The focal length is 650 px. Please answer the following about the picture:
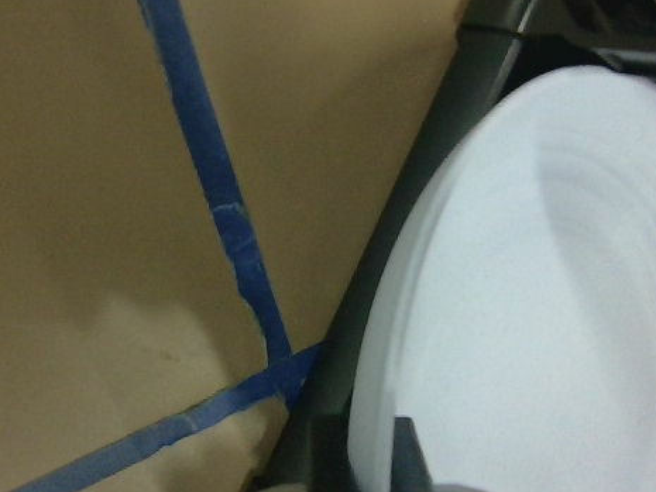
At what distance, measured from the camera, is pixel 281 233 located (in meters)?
0.19

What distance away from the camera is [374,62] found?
190mm

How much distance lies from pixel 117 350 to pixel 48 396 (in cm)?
2.1

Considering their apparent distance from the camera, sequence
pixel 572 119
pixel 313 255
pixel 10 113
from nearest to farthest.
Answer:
pixel 10 113 → pixel 572 119 → pixel 313 255

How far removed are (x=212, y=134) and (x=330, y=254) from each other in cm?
5.3

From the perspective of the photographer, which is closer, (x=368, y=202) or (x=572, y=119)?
(x=572, y=119)

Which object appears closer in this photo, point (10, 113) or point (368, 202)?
point (10, 113)

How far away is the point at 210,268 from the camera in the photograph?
18.6 centimetres

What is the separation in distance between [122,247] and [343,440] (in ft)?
0.25

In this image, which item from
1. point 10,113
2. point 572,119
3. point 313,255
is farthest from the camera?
point 313,255

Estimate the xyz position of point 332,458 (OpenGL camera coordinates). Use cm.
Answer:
(0.1, -4.4, -13.8)

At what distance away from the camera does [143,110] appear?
0.543ft

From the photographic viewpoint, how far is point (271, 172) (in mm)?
185

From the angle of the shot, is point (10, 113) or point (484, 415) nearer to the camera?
point (10, 113)

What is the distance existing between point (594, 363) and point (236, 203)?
12.5 cm

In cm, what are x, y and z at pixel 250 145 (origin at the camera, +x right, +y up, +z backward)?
(-2.2, 2.8, -18.1)

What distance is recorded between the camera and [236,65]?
17.3cm

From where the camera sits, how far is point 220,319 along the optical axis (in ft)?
0.63

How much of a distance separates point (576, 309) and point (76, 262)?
148 millimetres

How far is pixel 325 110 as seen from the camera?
18.7cm

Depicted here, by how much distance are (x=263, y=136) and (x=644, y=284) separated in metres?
0.14

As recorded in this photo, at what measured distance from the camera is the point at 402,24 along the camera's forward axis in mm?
190

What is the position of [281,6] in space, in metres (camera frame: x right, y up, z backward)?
(-0.013, 0.064, -0.173)
